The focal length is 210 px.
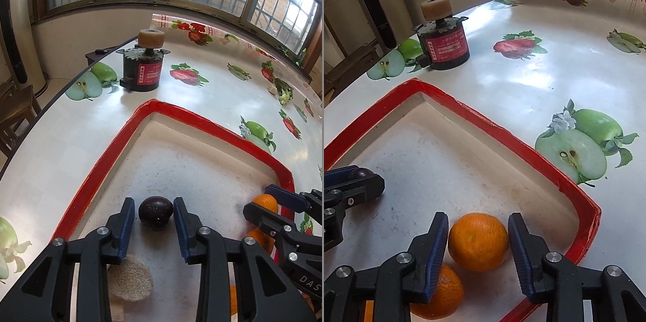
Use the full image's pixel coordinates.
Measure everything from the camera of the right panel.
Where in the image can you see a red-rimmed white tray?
[539, 151]

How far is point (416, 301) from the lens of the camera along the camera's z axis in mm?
63

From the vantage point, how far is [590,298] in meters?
0.064

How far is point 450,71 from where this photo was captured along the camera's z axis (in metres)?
0.242

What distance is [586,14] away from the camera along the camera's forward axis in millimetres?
301

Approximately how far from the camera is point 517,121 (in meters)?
0.181

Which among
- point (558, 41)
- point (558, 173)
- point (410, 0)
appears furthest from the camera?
point (410, 0)

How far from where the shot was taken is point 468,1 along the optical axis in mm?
1212

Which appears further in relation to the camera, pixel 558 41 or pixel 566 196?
pixel 558 41

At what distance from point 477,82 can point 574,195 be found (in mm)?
163

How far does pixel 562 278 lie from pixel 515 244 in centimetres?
3.6

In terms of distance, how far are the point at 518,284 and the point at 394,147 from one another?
0.513ft

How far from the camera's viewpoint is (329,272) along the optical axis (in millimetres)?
124

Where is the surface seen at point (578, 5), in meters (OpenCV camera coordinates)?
(0.194, -0.318, 0.308)

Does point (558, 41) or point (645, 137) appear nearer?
point (645, 137)

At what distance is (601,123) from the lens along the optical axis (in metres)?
0.166

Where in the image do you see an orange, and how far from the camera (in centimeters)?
[479, 241], 10.1 centimeters

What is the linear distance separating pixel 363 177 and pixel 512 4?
0.426 meters

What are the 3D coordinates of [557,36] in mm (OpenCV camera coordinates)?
(111, -186, 260)

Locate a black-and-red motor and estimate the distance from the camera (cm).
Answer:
[444,43], 21.4 cm
